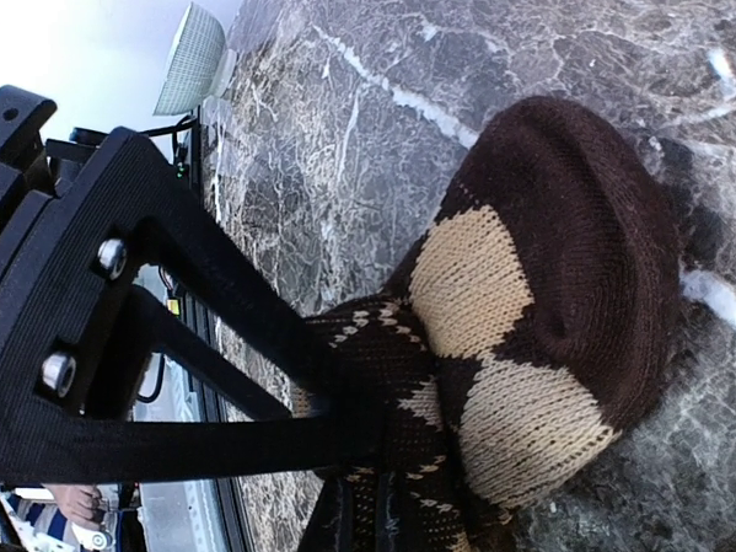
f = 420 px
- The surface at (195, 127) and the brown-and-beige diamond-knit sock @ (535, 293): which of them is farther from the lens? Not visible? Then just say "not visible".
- the surface at (195, 127)
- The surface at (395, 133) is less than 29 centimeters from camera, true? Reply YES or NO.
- YES
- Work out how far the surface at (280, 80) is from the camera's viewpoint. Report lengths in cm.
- 22.9 centimeters
